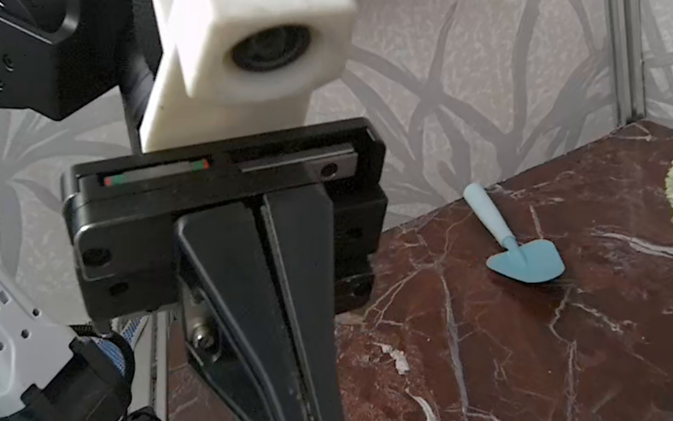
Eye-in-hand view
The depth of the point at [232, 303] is 0.150 m.
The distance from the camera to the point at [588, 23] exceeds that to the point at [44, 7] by 0.607 m.
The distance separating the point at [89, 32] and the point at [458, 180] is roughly 0.700 m.
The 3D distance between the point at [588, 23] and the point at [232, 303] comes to 0.831 m.
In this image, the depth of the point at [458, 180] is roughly 0.871 m.
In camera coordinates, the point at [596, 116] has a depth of 0.892 m.
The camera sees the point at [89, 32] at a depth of 0.230 m.
